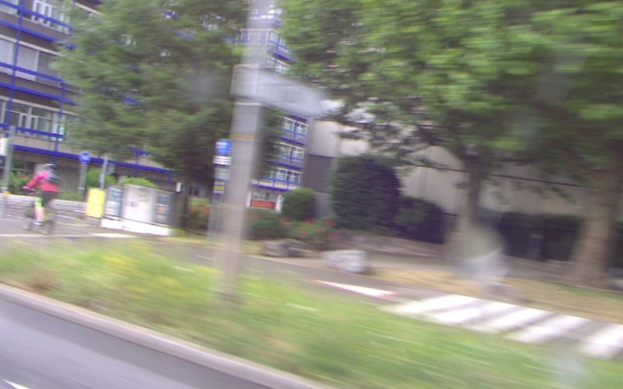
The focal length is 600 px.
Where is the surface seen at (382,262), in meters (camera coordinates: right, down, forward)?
(2.01, 1.81, 16.53)

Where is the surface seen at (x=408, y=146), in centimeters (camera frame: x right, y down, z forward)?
(333, -155, 2031)

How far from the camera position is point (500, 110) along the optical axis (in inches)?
454

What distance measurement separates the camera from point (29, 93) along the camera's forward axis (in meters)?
44.5

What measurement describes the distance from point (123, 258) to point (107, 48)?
41.3 ft

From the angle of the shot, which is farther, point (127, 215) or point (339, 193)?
point (339, 193)

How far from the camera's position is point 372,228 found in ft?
69.8

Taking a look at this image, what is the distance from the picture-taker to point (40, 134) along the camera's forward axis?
45.3 metres

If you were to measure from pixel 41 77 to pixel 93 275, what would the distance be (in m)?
40.7

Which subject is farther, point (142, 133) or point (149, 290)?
point (142, 133)

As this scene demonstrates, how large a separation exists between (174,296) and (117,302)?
0.67 meters

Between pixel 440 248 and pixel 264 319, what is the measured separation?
1350cm

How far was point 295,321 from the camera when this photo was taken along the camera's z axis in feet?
20.2

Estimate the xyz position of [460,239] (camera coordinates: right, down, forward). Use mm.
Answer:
(4986, 1437, 19549)

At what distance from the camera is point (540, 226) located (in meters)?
19.8

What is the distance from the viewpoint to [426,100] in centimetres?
1220

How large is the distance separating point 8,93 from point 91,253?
39378mm

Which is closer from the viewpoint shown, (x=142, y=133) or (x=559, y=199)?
(x=142, y=133)

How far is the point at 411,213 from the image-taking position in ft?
67.6

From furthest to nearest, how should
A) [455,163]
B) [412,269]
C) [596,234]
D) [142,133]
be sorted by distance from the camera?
[455,163] > [142,133] > [412,269] > [596,234]

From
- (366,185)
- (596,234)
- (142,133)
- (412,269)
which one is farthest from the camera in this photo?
(366,185)

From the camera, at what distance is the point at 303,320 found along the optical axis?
241 inches

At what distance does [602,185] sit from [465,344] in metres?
8.84
